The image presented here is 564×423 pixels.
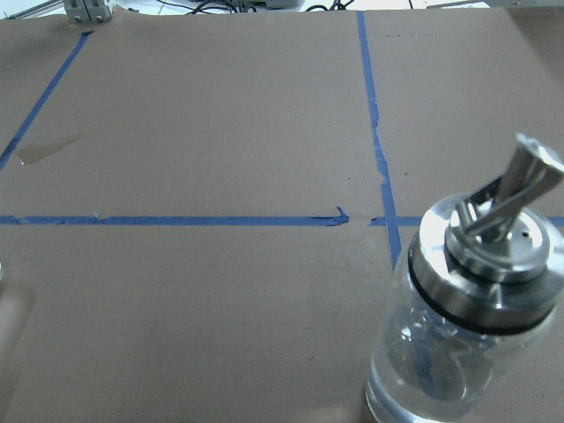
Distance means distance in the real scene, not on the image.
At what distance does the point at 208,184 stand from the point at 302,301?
0.503ft

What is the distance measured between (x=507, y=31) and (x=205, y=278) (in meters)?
0.527

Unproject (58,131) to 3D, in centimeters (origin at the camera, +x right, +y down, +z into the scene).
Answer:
(-25.0, -8.8, 45.4)

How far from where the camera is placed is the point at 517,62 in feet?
1.665

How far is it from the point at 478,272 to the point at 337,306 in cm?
18.1

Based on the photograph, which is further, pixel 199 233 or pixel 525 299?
pixel 199 233

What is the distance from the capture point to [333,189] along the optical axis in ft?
1.260

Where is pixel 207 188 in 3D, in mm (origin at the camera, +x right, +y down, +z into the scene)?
(-72, -21, 391)

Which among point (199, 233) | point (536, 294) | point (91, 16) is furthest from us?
point (91, 16)

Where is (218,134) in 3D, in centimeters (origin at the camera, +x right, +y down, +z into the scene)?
(-6.9, -8.2, 44.1)

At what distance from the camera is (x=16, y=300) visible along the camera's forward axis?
319 mm

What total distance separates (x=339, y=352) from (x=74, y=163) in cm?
32.4

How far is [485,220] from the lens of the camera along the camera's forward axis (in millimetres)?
132

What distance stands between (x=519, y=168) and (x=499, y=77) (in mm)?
442

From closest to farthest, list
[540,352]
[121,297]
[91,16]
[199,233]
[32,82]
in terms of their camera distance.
[540,352] < [121,297] < [199,233] < [32,82] < [91,16]

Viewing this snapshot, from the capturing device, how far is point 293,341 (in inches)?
11.46

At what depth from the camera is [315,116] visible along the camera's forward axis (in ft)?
1.493

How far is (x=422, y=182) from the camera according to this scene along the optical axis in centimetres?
38.5

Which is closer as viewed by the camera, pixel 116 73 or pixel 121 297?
pixel 121 297

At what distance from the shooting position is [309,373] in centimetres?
27.6

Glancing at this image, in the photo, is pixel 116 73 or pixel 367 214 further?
pixel 116 73

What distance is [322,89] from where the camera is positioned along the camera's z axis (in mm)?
488

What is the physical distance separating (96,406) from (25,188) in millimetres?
239
